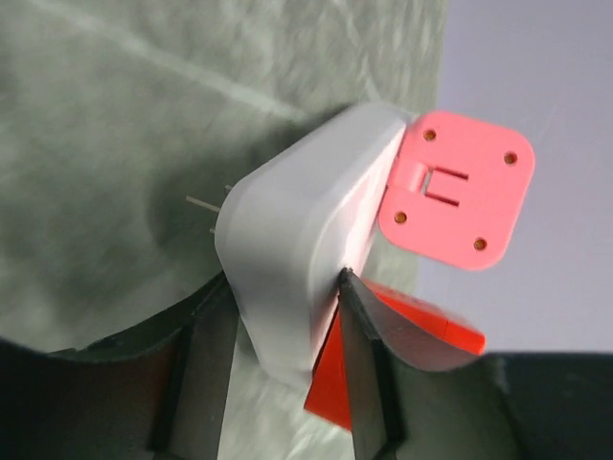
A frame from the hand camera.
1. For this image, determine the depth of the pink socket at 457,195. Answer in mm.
About 174 mm
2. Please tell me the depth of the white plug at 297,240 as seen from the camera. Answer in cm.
About 11.1 cm
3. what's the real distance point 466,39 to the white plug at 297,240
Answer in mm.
About 231 mm
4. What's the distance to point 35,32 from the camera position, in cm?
About 10.1 cm
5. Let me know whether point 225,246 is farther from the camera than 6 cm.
Yes
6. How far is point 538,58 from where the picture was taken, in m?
About 0.236 m
